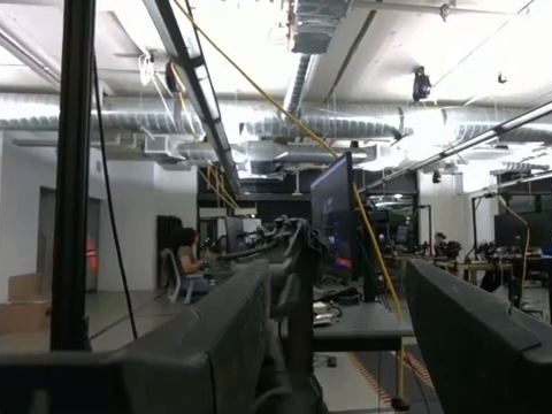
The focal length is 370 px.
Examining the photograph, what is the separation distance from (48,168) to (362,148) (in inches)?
183.90

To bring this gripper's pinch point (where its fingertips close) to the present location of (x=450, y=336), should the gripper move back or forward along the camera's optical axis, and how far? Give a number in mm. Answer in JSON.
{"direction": "back", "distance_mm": 30}

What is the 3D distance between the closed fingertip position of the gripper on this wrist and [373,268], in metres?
1.37

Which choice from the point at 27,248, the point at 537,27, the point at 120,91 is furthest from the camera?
the point at 27,248

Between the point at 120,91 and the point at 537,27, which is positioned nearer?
the point at 537,27

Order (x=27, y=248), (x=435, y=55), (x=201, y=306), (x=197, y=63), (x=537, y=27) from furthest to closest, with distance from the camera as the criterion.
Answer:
(x=27, y=248), (x=435, y=55), (x=537, y=27), (x=197, y=63), (x=201, y=306)

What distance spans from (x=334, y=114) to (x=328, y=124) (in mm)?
152

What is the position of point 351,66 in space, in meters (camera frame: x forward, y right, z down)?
(3.910, 0.812, -1.507)

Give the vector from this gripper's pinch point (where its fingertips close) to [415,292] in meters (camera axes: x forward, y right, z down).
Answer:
(-0.012, 0.017, 0.004)

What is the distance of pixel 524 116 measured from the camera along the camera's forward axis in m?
3.40

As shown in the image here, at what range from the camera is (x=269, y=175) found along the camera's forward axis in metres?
5.66

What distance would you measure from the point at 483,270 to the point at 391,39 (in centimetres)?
300.8

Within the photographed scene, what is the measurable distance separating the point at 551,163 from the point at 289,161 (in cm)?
386.1

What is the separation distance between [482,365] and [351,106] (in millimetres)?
4835

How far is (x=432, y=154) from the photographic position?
524.3cm

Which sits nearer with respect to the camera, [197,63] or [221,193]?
[197,63]

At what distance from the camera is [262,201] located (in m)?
5.73

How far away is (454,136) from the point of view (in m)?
4.62

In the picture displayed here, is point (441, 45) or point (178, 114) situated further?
point (178, 114)

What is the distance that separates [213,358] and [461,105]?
5300 mm

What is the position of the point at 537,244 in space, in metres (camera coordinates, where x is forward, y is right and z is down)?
(4.066, 3.069, 0.438)

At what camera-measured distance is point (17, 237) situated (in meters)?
5.21

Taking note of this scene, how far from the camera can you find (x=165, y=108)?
4386 millimetres

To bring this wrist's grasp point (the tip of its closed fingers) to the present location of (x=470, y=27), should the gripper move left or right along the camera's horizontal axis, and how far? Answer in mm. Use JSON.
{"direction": "right", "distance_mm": 1740}

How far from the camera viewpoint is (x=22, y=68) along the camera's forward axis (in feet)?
13.01

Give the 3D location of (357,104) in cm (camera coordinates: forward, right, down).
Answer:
(464.5, 103.8, -130.8)

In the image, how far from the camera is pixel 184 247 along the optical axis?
5.22 m
